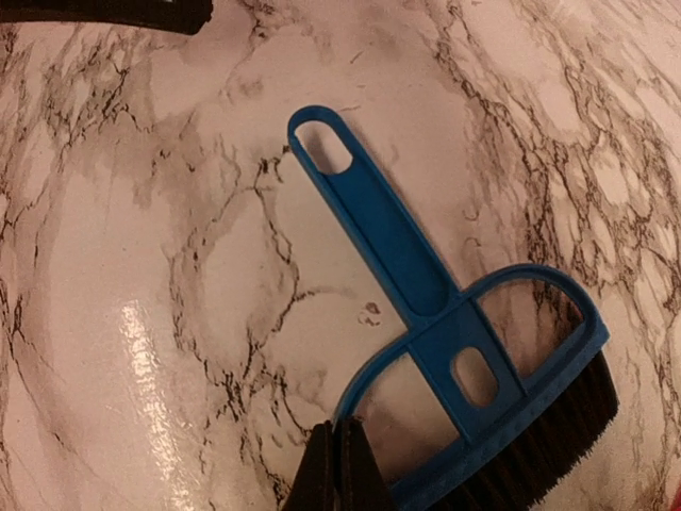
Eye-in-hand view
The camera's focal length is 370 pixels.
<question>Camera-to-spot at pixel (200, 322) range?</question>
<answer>10.9 centimetres</answer>
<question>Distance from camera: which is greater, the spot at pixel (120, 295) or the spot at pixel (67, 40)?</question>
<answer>the spot at pixel (67, 40)</answer>
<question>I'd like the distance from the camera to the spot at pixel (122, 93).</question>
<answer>13.4 centimetres</answer>
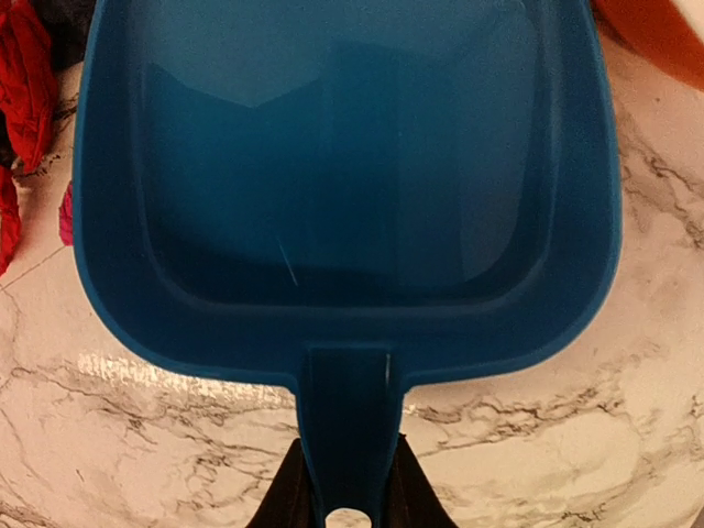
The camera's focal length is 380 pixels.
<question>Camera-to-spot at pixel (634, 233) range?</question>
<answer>11.8 centimetres</answer>
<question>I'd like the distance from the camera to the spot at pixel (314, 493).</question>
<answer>7.5 centimetres</answer>
